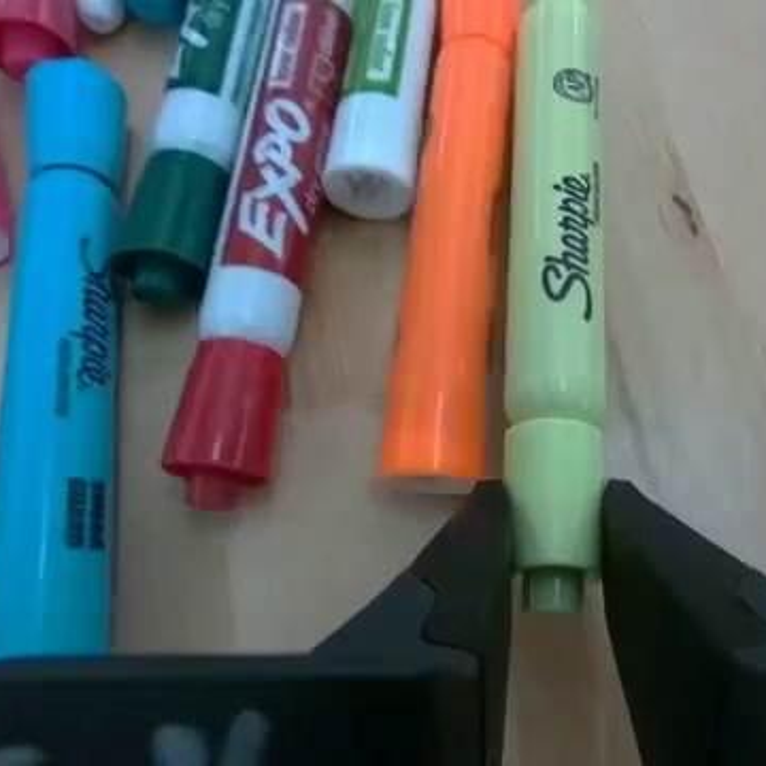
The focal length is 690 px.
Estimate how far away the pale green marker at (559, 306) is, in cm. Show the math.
Actual span ≈ 1.6 cm
Endpoints: (507, 306), (603, 306)
Span in the image = 603 - 507 = 96 px
Depth = focal length · actual span / span in the image = 690 · 1.6 / 96 = 11.5 cm
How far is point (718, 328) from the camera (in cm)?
14.2
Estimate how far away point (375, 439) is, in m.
0.13
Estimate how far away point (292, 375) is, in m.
0.13
